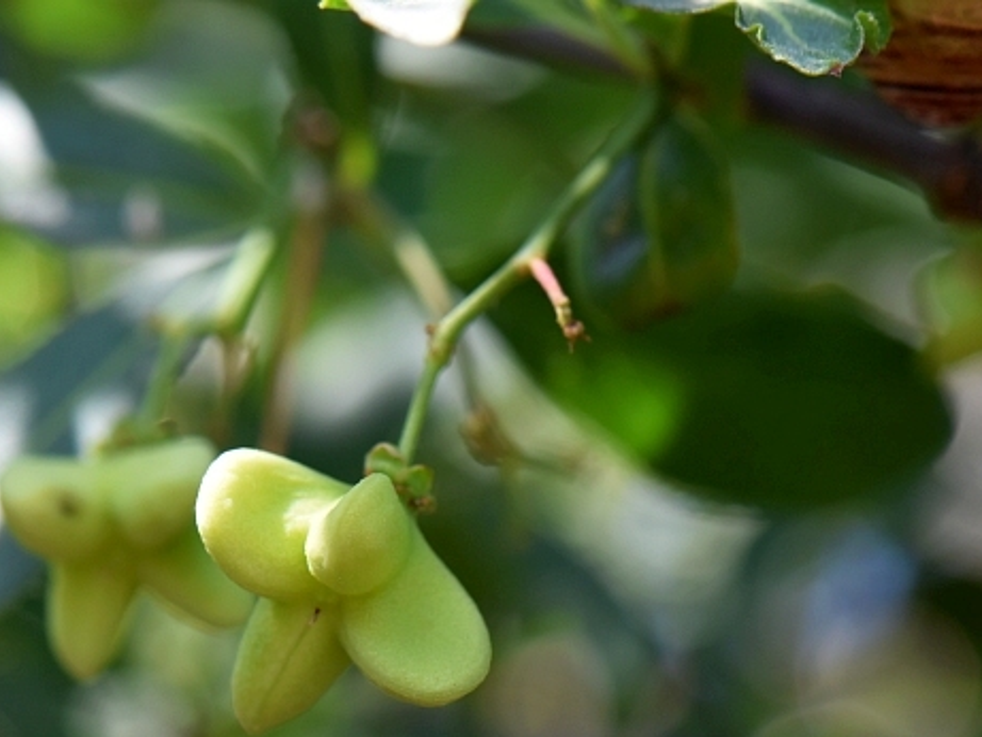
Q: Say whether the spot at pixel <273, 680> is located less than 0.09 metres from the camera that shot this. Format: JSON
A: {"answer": false}
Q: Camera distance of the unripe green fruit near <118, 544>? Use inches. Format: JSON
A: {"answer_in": 4.9}
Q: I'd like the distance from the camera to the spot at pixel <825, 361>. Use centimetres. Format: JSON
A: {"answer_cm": 14.5}
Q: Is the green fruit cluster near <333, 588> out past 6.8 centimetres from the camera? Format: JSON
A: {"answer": true}
